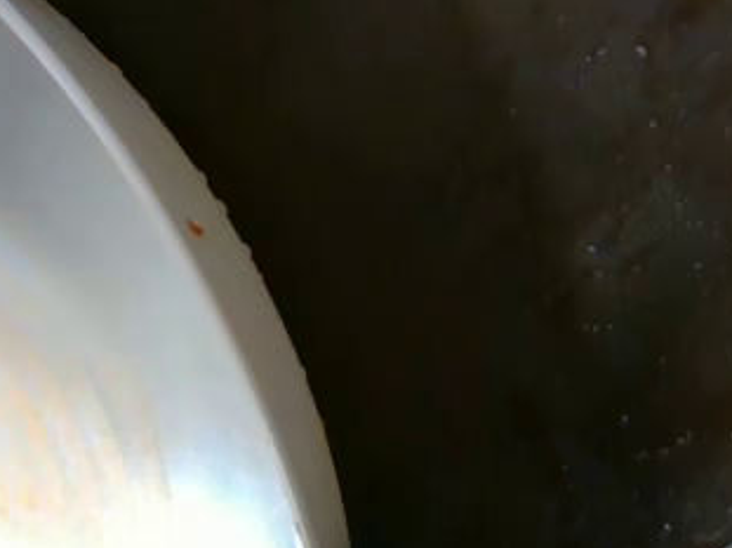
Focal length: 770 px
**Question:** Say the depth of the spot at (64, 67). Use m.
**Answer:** 0.092 meters

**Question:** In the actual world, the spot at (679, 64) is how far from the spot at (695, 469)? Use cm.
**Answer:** 4.0 centimeters

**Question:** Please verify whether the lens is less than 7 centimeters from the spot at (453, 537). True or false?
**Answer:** False

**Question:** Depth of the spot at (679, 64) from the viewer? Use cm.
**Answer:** 7.1 centimeters

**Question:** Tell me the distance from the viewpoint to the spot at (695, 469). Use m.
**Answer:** 0.078 meters

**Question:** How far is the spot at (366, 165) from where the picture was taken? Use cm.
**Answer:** 8.7 centimeters

